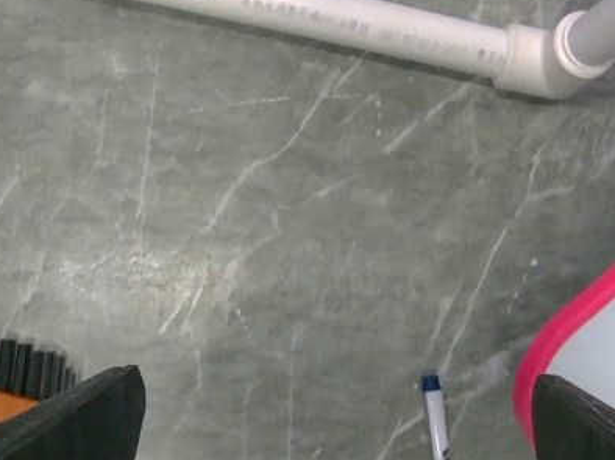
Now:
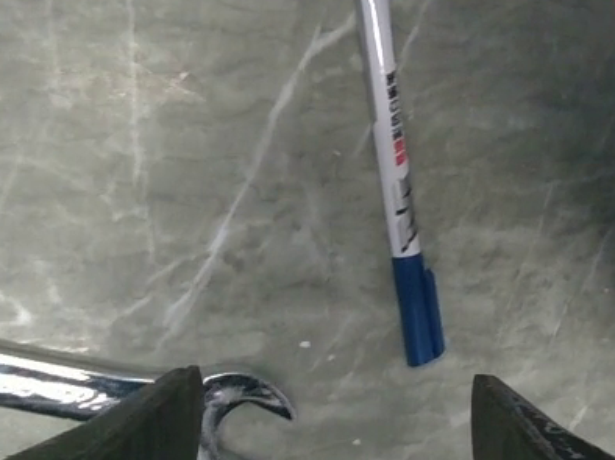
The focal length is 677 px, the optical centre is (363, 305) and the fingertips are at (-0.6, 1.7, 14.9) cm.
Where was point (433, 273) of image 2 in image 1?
out of view
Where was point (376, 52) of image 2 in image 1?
[436, 438]
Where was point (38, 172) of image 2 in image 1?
out of view
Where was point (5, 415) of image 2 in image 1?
out of view
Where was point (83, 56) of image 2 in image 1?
[261, 443]
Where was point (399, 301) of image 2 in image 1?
out of view
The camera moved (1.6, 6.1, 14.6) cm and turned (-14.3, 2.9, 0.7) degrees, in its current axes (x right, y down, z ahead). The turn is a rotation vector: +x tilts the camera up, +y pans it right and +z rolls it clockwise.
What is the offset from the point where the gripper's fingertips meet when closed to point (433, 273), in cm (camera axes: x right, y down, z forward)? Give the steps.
Match in image 1: out of view, so can't triangulate
Depth by eye ≈ 24.2 cm
Right of the camera = (x − centre x) × depth / focal length = (433 − 363) × 24.2 / 677 = 2.5 cm
Down from the camera = (y − centre y) × depth / focal length = (273 − 305) × 24.2 / 677 = -1.1 cm
Offset = (right, down, depth) − fingertips = (2.5, -1.1, 24.2) − (-0.6, 1.7, 14.9) = (3.1, -2.8, 9.3) cm
Between the fingers? no
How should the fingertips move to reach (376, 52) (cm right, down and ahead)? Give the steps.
Match in image 1: (436, 438)
Lens distortion: small
With the camera's turn undone = (436, 438) rotated by (14.3, -2.9, -0.7) degrees = (401, 266)
Disparity in y = 266 − 52 = 214 px
Pixels from centre = 266 − 305 = -39 px
Depth = (focal length × move down − pixels from centre × move ahead) / disparity = (677 × 6.1 − (-39) × 14.6) / 214 = (4129.7 − (-569.4)) / 214 = 4699.1 / 214 = 22.0 cm
Right of the camera = (x − centre x) × depth / focal length = (376 − 363) × 22.0 / 677 = 0.4 cm
Down from the camera = (y − centre y) × depth / focal length = (52 − 305) × 22.0 / 677 = -8.2 cm
Offset = (right, down, depth) − fingertips = (0.4, -8.2, 22.0) − (-0.6, 1.7, 14.9) = (1.0, -9.9, 7.1) cm
Between the fingers? no
